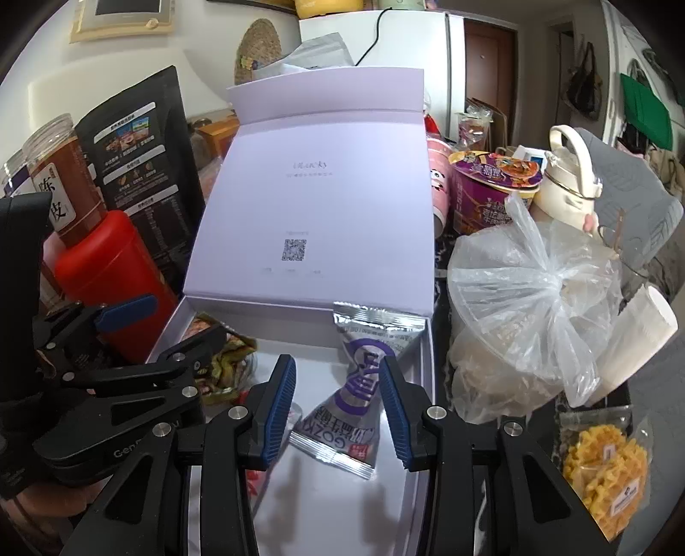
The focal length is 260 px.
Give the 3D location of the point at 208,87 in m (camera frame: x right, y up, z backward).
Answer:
(-0.255, 0.409, -0.359)

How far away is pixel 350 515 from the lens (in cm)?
13.7

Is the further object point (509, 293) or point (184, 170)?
point (184, 170)

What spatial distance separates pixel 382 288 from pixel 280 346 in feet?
0.37

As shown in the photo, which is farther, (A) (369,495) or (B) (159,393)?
(A) (369,495)

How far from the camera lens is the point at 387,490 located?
0.15m

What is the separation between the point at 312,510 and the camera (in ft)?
0.46

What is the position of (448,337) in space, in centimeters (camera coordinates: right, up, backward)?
(10.6, -4.4, -23.5)

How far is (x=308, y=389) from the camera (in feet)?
0.69

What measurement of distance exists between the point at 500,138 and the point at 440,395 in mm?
853

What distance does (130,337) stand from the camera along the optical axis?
20.2 centimetres

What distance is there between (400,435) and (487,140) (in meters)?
0.67

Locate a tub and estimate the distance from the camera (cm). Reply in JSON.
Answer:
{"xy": [492, 196], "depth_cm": 25.3}

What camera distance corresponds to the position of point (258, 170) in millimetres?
241

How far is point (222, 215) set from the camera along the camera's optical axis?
9.26 inches

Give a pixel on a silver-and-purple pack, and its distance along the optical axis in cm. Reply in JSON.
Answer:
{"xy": [364, 384], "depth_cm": 15.6}

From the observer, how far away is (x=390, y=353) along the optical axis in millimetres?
163

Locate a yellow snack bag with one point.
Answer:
(608, 470)

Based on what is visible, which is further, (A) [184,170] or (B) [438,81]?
(B) [438,81]

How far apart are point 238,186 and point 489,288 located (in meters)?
0.24
